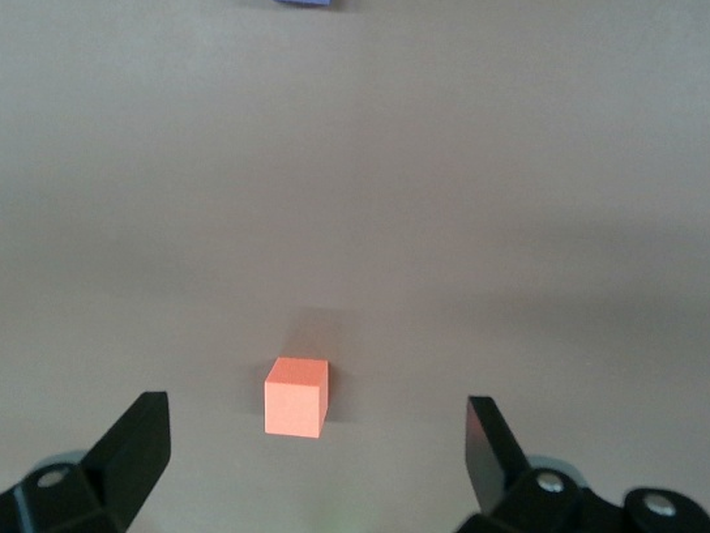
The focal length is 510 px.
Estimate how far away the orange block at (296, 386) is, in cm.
55.6
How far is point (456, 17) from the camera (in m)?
0.493
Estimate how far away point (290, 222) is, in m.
0.558
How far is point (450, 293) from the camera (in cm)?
56.0
